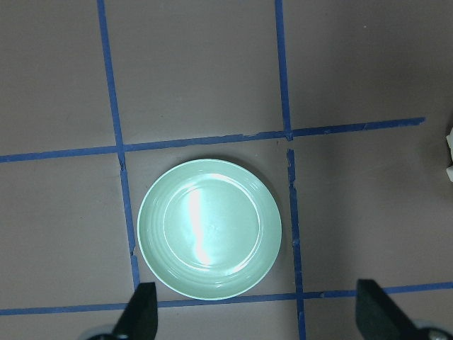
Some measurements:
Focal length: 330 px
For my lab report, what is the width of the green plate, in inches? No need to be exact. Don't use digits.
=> Eight inches.
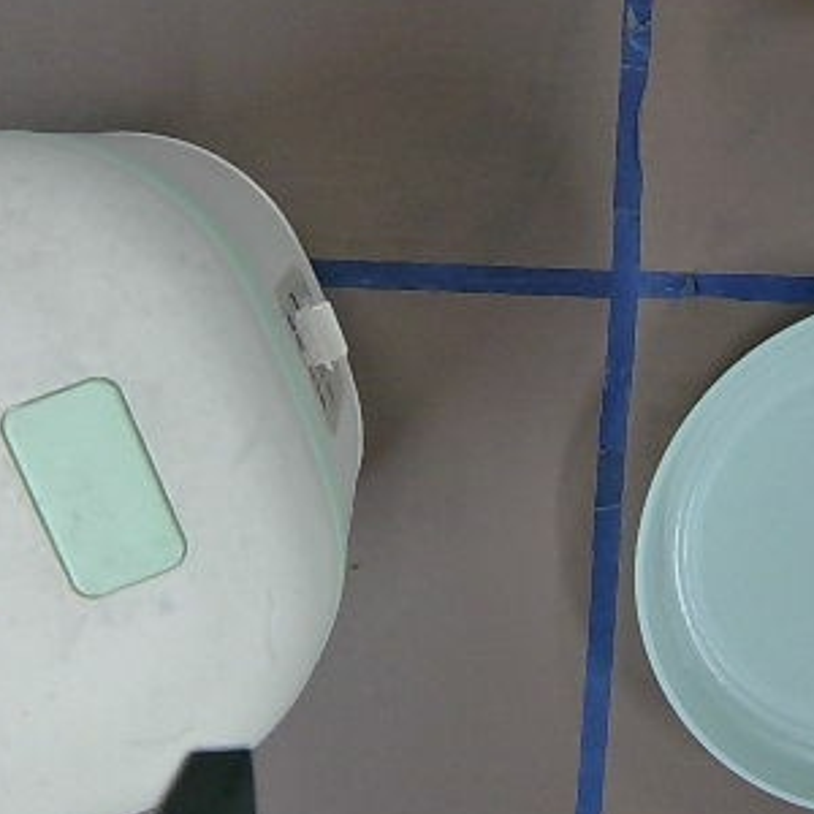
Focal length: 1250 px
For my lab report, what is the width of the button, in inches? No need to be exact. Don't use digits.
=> One inch.
